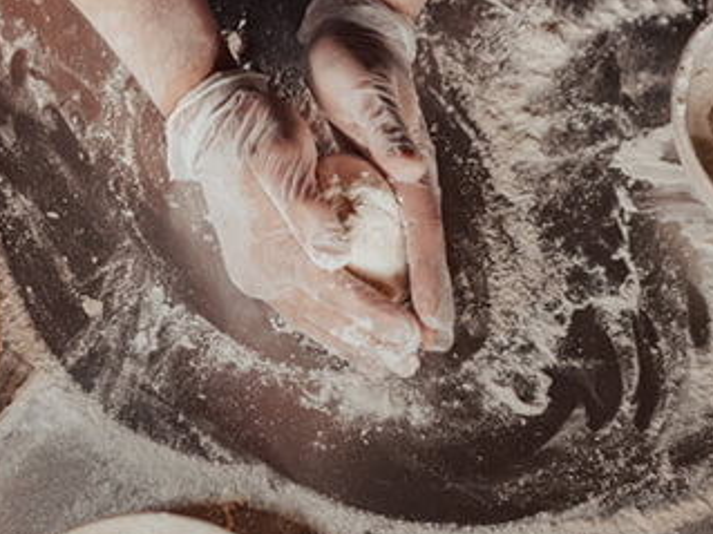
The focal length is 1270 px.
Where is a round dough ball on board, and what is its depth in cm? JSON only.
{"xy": [367, 222], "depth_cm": 64.6}
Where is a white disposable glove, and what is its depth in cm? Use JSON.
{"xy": [383, 130], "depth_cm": 63.9}
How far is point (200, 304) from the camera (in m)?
0.677
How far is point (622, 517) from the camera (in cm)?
65.2
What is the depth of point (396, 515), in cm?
64.9
